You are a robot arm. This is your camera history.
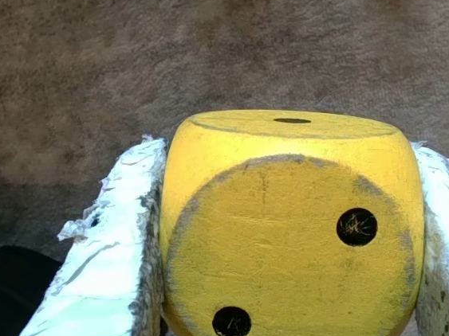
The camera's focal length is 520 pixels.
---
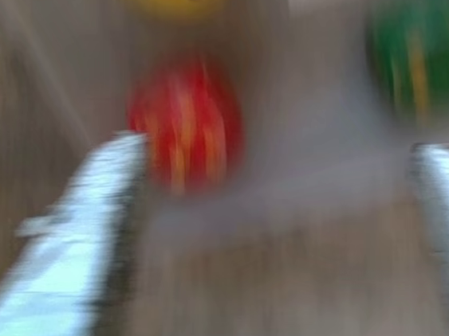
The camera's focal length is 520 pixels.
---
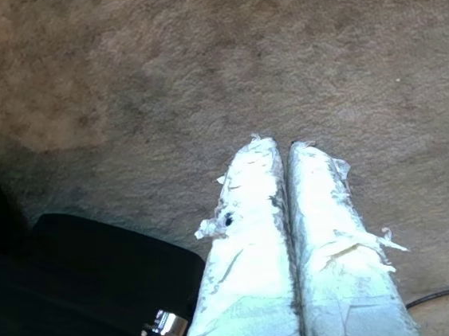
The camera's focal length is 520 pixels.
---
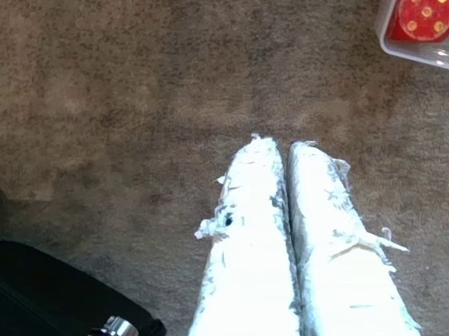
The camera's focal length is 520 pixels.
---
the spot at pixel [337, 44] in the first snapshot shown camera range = 46.9 cm.
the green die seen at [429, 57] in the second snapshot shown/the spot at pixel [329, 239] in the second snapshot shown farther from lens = The spot at pixel [329, 239] in the second snapshot shown.
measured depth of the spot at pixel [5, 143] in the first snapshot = 52.0 cm.
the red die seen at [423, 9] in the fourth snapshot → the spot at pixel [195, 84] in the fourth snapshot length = 20.8 cm.
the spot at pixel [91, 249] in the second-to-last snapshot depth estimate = 49.5 cm.
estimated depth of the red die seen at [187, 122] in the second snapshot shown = 25.3 cm.
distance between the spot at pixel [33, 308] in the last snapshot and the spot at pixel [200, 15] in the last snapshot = 28.2 cm.
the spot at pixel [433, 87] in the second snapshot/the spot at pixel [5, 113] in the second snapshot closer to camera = The spot at pixel [433, 87] in the second snapshot.
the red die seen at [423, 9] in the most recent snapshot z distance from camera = 40.4 cm.
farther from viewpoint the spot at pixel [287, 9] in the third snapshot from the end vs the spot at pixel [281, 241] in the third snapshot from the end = The spot at pixel [281, 241] in the third snapshot from the end.
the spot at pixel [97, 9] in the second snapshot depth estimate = 27.6 cm.
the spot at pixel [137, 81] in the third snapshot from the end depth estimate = 29.6 cm.
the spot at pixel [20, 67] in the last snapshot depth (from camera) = 49.5 cm.
